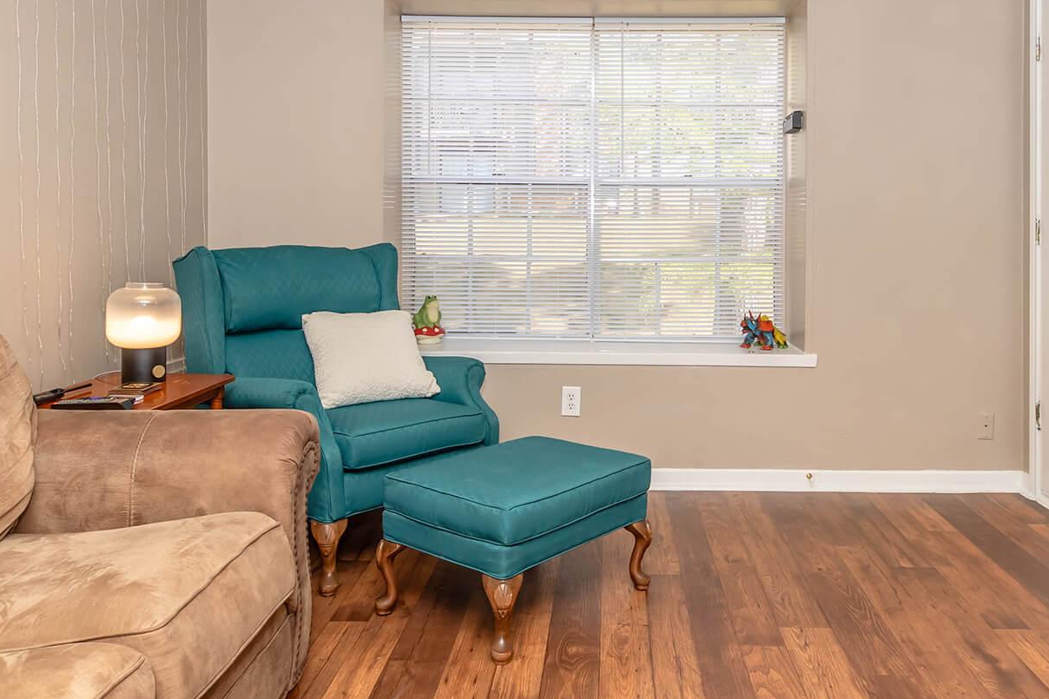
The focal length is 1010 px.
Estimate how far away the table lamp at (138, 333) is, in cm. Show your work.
Edge pixels: (141, 282), (141, 385)
Real size: about 29.7 cm
Size in pixels = 385 - 282 = 103 px
Distance from the camera = focal length * real size / size in pixels = 1010 * 29.7 / 103 = 291.2 cm
